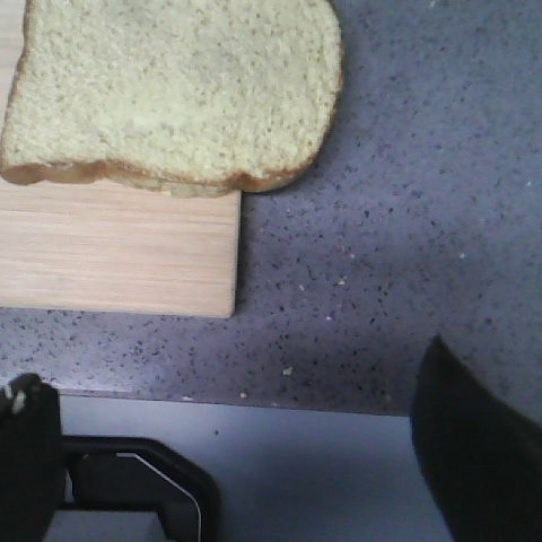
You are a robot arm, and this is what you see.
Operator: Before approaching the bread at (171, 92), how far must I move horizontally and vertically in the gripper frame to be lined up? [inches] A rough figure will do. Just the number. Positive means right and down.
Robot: (-1, -2)
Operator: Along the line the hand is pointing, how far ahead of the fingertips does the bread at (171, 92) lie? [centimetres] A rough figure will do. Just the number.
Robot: 15
